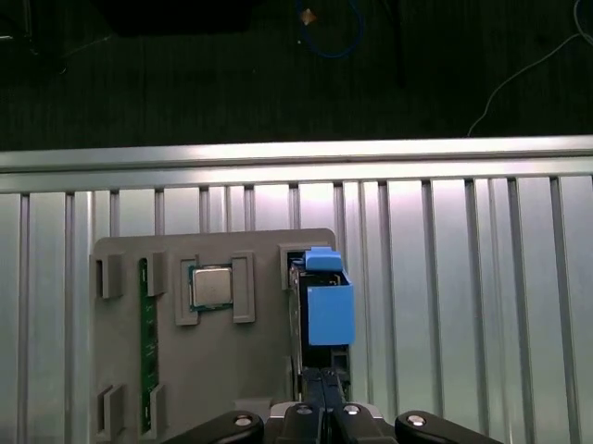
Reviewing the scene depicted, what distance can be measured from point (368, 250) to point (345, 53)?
1.02 m

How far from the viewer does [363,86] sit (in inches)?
45.49

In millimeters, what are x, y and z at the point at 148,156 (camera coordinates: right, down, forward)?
(-131, -61, 323)

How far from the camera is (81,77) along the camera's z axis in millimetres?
1140

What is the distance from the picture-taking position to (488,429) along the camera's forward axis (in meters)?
0.31

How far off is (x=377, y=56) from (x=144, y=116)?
0.76 metres

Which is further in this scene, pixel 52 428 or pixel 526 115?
pixel 526 115

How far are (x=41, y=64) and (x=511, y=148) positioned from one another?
1.36 metres

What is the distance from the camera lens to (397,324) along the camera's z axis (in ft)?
1.05

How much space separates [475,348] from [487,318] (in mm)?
28

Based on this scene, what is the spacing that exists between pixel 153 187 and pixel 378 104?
97.8cm

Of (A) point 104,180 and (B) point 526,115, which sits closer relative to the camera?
(A) point 104,180

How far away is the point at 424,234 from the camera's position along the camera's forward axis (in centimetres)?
32.8

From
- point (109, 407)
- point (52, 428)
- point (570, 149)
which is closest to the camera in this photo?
point (109, 407)

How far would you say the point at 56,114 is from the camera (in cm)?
113.5

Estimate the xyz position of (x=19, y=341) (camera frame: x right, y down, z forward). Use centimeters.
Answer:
(-23.6, 9.9, 30.9)

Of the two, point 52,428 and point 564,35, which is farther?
point 564,35

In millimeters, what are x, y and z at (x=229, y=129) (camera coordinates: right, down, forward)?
(-208, -301, 1134)

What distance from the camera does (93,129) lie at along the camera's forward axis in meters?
1.13

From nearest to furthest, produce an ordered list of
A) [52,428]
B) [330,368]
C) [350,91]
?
[330,368] < [52,428] < [350,91]

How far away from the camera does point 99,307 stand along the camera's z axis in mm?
306

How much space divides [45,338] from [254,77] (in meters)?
1.01

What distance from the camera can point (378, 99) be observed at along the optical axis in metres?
1.15
